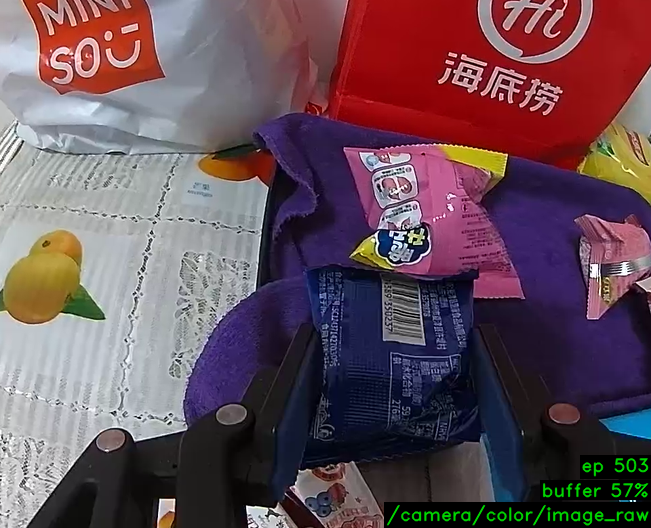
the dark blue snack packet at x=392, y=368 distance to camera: 11.0 cm
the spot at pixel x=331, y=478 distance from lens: 14.5 cm
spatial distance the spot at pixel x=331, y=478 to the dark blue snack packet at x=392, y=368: 6.6 cm
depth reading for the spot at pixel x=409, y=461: 18.6 cm
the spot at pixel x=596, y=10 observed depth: 19.6 cm
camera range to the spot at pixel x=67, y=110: 22.9 cm
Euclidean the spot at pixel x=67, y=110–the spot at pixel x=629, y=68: 40.6 cm
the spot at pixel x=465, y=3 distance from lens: 21.3 cm
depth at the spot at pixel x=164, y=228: 24.3 cm
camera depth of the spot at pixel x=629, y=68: 22.5 cm
